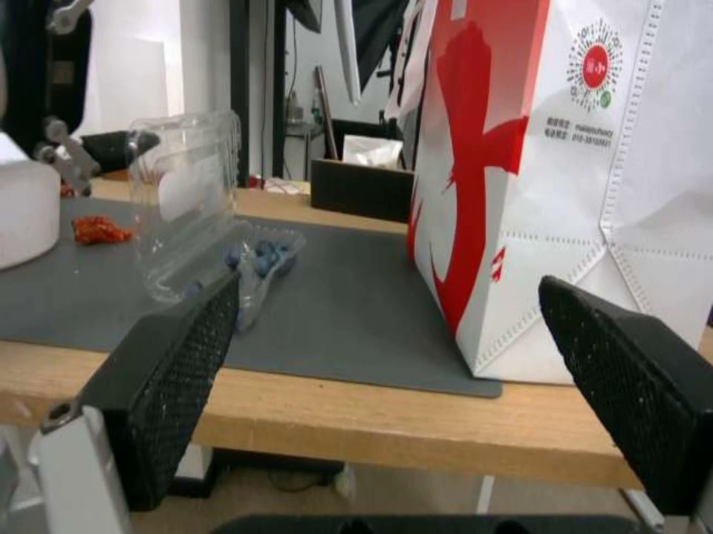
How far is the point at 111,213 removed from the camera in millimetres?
597

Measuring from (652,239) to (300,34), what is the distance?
2.775 meters

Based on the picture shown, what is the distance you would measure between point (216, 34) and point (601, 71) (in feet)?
3.211

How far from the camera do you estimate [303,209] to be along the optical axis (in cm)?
75.9

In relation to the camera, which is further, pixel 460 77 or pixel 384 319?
pixel 384 319

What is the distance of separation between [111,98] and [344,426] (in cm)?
84.8

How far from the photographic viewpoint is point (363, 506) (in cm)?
112.9

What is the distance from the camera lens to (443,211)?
368 millimetres

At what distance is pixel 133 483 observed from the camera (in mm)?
70

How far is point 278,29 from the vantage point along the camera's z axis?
1.345 meters

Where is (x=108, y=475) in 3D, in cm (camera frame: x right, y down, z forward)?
(-4.3, 2.7, 6.1)

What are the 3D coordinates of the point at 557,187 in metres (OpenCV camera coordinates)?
(0.149, -0.046, 0.268)

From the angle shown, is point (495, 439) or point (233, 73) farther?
point (233, 73)

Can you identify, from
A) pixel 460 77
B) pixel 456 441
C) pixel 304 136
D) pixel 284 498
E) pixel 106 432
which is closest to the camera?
pixel 106 432

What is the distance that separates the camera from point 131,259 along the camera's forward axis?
0.448m

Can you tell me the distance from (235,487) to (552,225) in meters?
1.154

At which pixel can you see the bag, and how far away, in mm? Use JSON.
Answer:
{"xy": [564, 192], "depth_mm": 269}

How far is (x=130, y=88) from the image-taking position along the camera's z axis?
784 mm
